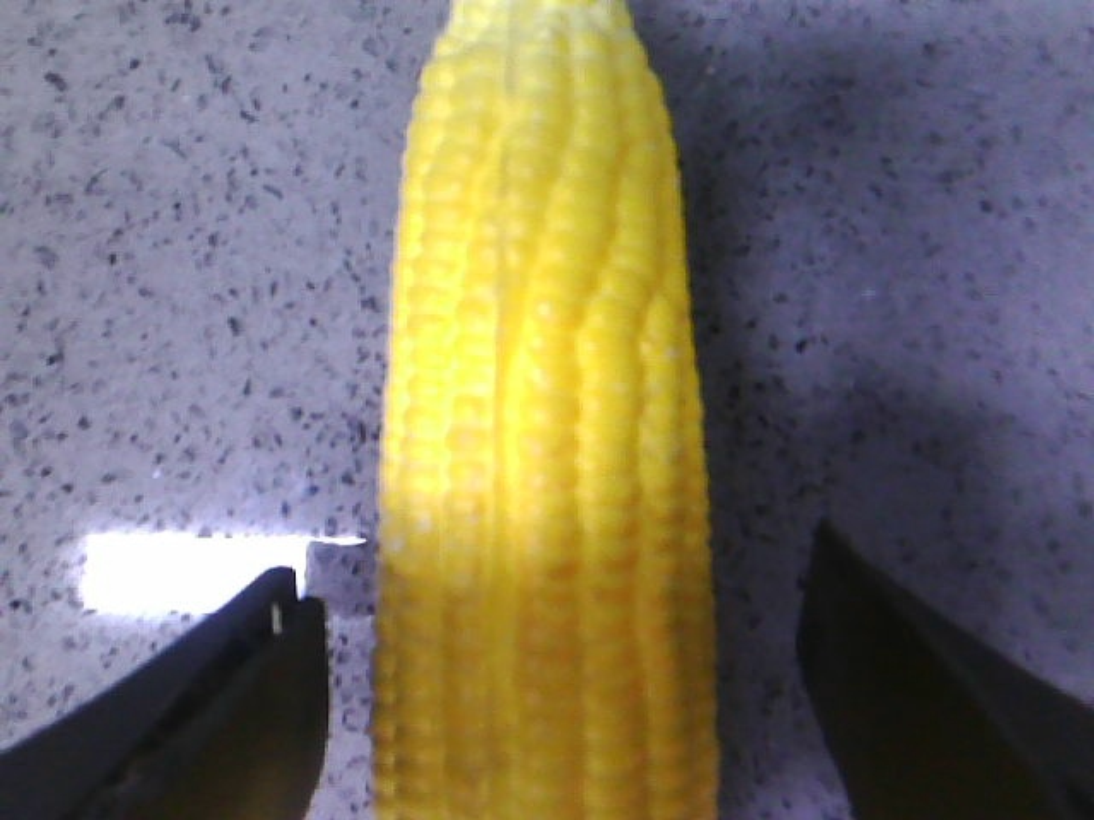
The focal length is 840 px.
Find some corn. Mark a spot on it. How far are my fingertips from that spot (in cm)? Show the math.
Where the fingertips would meet: pixel (563, 620), depth ≈ 11.7 cm
Corn: pixel (544, 667), depth ≈ 10.5 cm
Ahead = object depth - fingertip depth = 10.5 - 11.7 = -1.2 cm
Right of the fingertips ≈ -0.3 cm
Down from the fingertips ≈ 0.2 cm
Distance = √(ahead² + right² + down²) = √((-1.2)² + (-0.3)² + 0.2²) = 1.3 cm
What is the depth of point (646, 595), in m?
0.108
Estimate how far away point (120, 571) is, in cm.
15.3
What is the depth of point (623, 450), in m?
0.109
